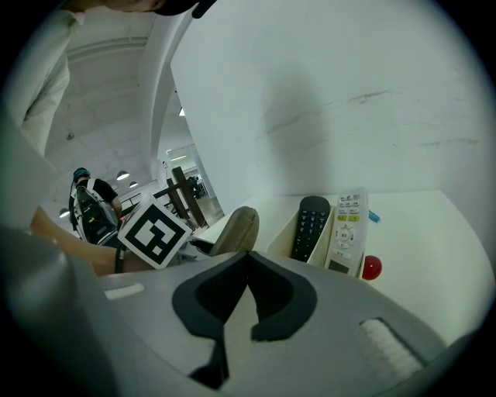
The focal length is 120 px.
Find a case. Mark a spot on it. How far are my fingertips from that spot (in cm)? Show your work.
Where the fingertips would meet: pixel (241, 251), depth ≈ 10.7 cm
Case: pixel (236, 229), depth ≈ 18.5 cm
Forward = object depth - fingertip depth = 18.5 - 10.7 = 7.8 cm
Right of the fingertips ≈ -1.3 cm
Down from the fingertips ≈ 0.2 cm
Total distance = √(forward² + right² + down²) = √(7.8² + (-1.3)² + 0.2²) = 7.9 cm
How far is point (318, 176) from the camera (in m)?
0.363
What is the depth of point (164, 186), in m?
4.345
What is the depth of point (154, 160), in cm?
291.1
